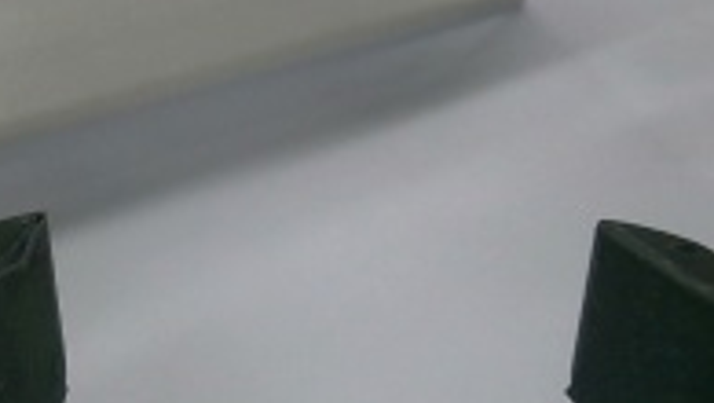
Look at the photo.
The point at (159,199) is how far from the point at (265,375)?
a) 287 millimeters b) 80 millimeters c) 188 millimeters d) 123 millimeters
b)

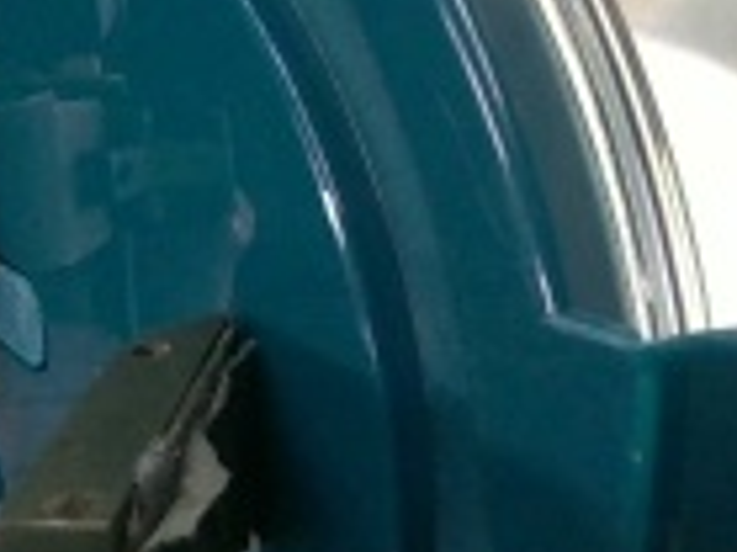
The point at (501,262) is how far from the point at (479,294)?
3 millimeters.

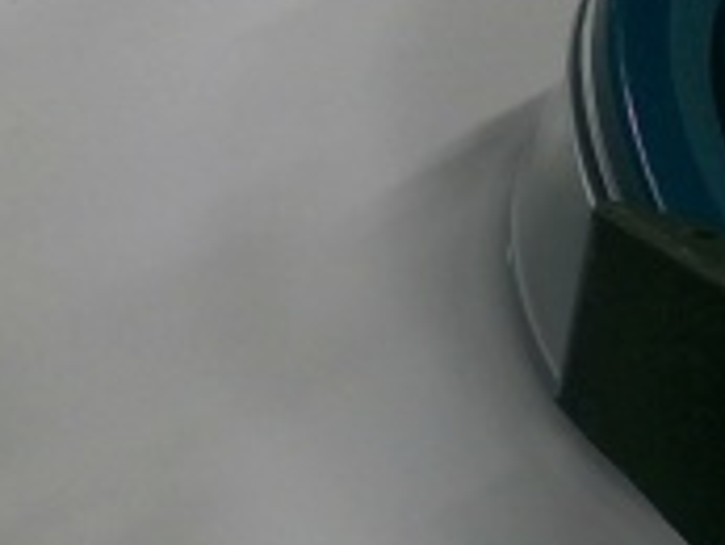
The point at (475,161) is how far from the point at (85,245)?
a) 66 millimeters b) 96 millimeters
b)

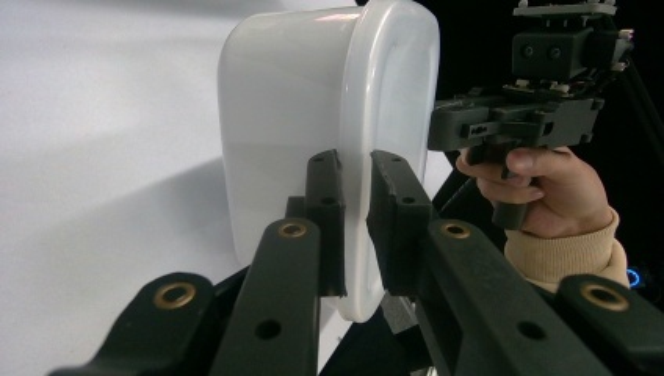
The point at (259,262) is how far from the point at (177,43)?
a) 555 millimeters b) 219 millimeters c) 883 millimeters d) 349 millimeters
b)

